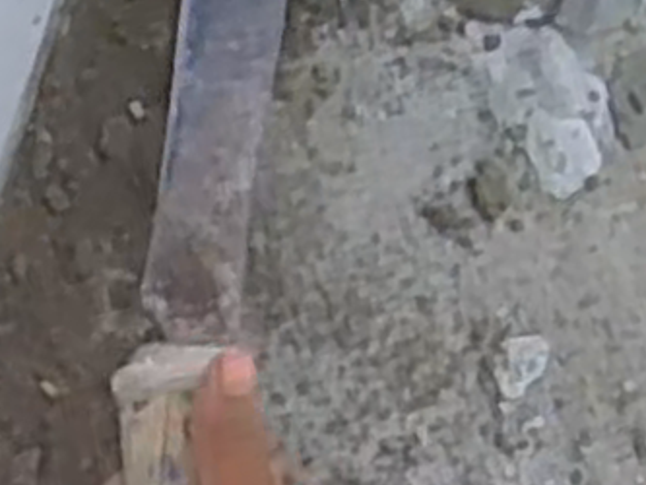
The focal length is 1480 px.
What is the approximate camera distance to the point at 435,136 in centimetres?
58.3

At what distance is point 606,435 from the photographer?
56.6 cm

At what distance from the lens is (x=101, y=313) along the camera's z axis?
1.840ft

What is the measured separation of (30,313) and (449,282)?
0.160 m

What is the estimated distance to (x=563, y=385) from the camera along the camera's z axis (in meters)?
0.570

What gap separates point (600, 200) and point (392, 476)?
134 mm

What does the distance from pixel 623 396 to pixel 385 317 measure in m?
0.095

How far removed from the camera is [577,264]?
57.8cm

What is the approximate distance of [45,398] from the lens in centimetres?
55.3

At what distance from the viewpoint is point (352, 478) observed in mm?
558

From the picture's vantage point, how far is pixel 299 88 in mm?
583

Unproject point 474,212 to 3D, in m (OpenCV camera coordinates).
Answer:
(0.058, -0.012, 0.578)

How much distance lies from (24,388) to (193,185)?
109 mm

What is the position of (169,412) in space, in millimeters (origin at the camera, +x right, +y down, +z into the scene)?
(-48, 53, 460)

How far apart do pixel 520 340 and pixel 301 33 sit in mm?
147

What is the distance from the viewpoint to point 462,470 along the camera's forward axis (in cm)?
56.1

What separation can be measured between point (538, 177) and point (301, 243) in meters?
0.095

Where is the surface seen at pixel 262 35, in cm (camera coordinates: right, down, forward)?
(-2.2, -7.5, 53.7)
